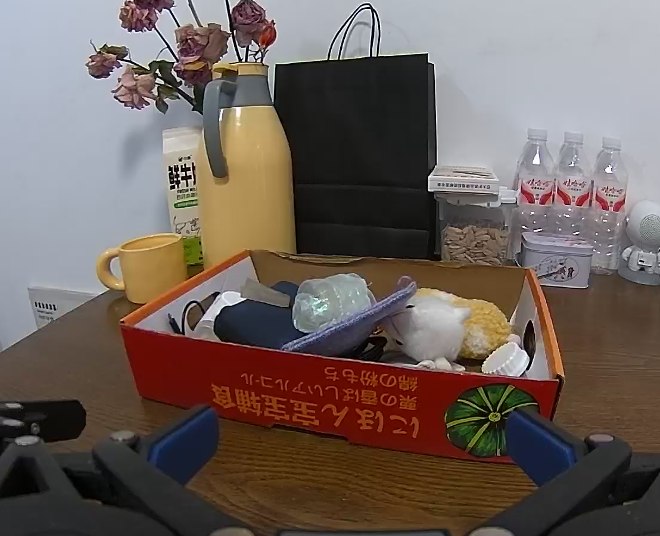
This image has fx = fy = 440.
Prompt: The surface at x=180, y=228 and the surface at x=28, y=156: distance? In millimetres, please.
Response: 769 millimetres

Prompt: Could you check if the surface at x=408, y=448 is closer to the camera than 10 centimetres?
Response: no

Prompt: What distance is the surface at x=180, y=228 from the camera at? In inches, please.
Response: 28.2 inches

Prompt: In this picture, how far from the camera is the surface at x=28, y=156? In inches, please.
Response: 41.5 inches

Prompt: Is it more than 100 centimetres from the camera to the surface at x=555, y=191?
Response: no

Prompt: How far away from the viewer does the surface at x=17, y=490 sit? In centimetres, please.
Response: 6.2 centimetres

